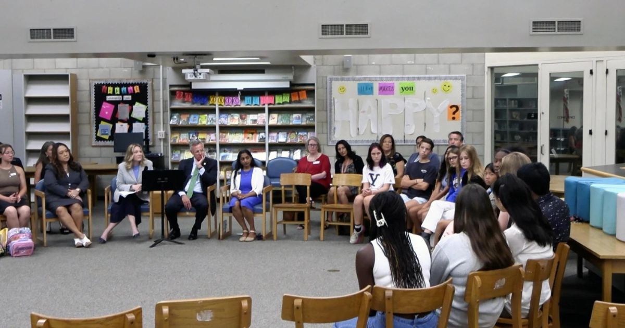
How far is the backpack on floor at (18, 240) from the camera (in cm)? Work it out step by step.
Edges: (19, 227), (19, 256)
True size ≈ 30.1 cm
Apparent size = 256 − 227 = 29 px
Focal length ≈ 690 px
Distance from the camera = focal length × true size ÷ apparent size = 690 × 30.1 ÷ 29 = 716.2 cm
